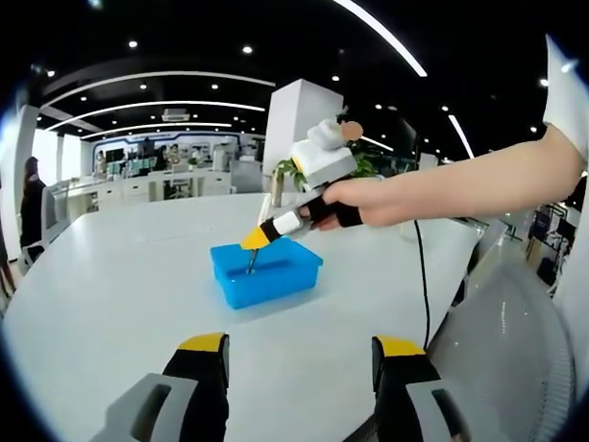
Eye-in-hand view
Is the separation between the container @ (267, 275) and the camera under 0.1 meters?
nope
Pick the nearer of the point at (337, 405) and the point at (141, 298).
point at (337, 405)
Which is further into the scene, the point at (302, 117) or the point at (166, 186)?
point at (166, 186)
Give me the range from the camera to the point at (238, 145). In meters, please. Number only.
4.81
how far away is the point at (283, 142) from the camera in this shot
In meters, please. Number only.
3.08
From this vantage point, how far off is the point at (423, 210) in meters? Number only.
0.19
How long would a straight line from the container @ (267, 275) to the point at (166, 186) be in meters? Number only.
4.44
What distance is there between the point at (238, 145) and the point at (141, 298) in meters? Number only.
5.15
